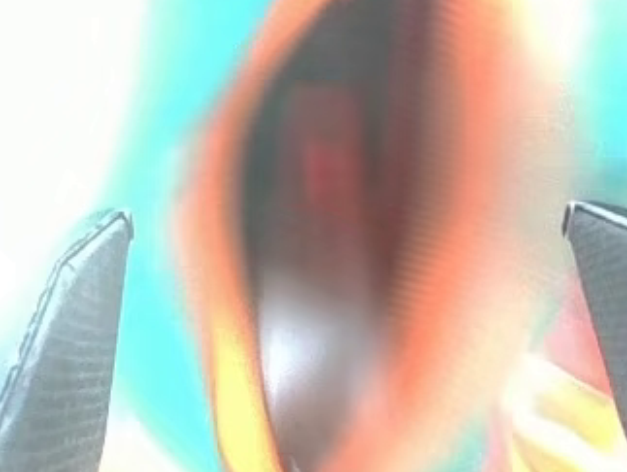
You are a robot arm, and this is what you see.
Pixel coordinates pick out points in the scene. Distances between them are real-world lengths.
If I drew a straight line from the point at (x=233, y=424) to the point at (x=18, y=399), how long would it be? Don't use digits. Seven centimetres
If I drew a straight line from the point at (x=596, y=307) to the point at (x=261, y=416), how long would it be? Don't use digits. Six centimetres
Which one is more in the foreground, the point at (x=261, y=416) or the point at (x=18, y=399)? The point at (x=18, y=399)
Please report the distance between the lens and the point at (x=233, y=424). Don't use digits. Thirteen centimetres
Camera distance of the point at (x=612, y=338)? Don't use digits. Ten centimetres
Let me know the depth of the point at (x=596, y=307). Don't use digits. Ten centimetres
